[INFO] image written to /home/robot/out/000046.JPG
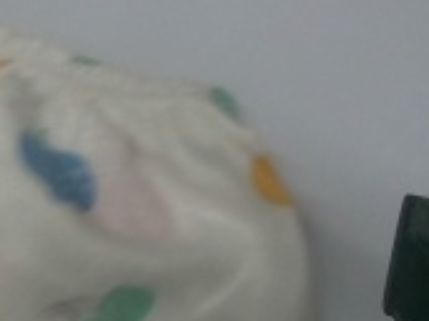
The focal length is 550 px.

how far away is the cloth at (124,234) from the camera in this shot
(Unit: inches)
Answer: 6.1 inches.
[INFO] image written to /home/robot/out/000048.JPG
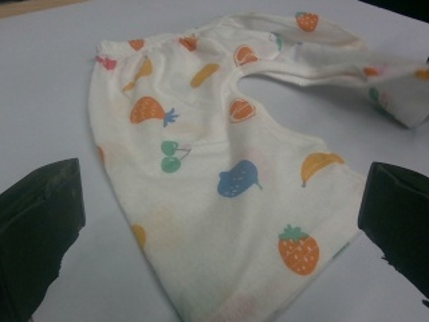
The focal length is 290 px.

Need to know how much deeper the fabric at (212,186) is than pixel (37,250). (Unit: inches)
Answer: 5.2 inches.
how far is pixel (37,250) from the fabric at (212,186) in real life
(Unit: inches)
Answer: 5.4 inches.
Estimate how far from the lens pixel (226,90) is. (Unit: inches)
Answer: 10.7 inches.
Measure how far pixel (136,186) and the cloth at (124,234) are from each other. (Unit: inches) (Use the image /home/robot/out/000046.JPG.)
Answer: 0.6 inches.
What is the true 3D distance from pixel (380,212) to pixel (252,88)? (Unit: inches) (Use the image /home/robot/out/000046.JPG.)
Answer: 2.2 inches.
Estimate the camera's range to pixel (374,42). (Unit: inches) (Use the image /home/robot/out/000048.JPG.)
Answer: 15.7 inches.
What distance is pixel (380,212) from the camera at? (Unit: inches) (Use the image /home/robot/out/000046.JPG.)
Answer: 6.6 inches.
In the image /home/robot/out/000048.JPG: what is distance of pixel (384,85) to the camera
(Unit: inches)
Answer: 10.2 inches.
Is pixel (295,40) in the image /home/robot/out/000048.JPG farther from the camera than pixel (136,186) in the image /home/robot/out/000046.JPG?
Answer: Yes.
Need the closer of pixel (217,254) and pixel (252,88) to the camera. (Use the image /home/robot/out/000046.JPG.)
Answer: Pixel (217,254).
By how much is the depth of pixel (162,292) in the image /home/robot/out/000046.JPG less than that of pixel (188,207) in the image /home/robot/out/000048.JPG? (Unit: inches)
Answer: 1.4 inches.
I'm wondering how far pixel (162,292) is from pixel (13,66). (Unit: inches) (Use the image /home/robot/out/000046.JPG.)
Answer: 3.8 inches.
